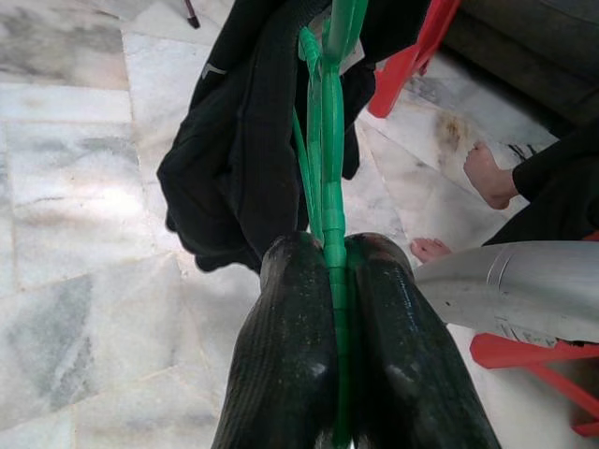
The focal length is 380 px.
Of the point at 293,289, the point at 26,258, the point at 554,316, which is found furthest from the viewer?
the point at 26,258

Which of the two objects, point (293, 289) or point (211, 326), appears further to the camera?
point (211, 326)

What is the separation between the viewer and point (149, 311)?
0.828 metres

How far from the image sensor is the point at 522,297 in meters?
0.347

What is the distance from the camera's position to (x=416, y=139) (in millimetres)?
1249

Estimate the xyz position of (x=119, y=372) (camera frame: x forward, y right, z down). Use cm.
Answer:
(76.7, -37.9, 30.6)

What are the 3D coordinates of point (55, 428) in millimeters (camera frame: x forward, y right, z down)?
(706, -469, 388)

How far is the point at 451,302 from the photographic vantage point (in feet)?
1.405

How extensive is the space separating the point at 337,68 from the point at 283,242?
0.051 metres

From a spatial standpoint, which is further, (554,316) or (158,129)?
(158,129)

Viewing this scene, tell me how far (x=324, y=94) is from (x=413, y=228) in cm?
104.0

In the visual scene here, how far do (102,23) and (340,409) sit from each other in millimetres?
1394

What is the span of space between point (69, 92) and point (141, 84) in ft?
0.606

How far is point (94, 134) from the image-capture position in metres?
0.975

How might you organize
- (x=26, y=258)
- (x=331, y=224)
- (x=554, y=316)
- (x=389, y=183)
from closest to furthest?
1. (x=331, y=224)
2. (x=554, y=316)
3. (x=26, y=258)
4. (x=389, y=183)

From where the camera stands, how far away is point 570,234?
2.324 ft

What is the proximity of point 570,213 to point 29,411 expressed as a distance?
1087 millimetres

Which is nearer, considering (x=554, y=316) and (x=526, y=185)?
(x=554, y=316)

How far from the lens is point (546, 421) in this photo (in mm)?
939

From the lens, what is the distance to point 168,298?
33.45 inches

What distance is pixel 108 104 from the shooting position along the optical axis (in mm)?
1021

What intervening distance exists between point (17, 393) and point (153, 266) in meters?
0.339

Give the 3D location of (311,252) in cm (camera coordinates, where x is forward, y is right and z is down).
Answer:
(7.8, 0.1, 0.6)
